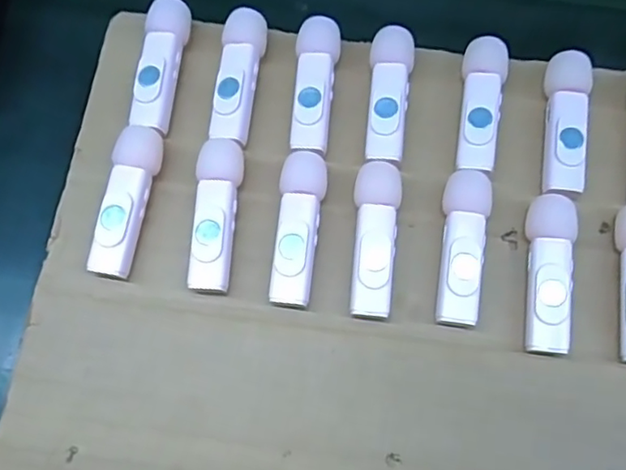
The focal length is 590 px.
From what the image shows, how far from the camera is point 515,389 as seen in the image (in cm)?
23.5

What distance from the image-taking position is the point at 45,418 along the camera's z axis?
0.229 meters

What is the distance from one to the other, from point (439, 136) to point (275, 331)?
113 millimetres

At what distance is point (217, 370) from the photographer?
23.4cm

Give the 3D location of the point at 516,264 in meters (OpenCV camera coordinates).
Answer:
(0.085, 0.012, 0.248)

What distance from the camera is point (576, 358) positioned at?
0.239 meters

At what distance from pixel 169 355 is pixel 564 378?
0.518 feet

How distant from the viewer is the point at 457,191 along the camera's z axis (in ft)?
0.802

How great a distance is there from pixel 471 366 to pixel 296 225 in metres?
0.090

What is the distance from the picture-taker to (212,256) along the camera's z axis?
9.23 inches

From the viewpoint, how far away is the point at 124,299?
0.804ft

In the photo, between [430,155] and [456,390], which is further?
[430,155]

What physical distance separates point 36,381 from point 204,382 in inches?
2.60

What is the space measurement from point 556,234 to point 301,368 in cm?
11.6

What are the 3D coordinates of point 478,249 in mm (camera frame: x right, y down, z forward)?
(66, 6, 234)

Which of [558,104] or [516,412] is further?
[558,104]

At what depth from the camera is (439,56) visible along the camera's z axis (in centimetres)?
27.9

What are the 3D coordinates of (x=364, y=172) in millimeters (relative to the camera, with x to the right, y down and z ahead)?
(21, -26, 246)

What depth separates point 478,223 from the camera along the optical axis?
23.9 centimetres

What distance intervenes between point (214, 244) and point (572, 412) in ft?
0.511
